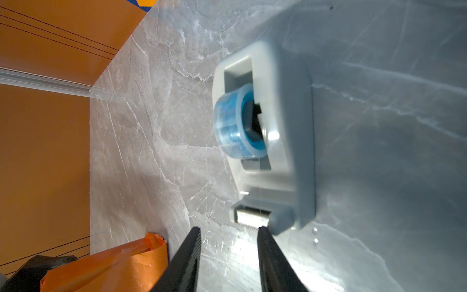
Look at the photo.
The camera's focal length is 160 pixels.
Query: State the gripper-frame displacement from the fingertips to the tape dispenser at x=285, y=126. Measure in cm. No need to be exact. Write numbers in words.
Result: Three centimetres to the right / five centimetres up / two centimetres forward
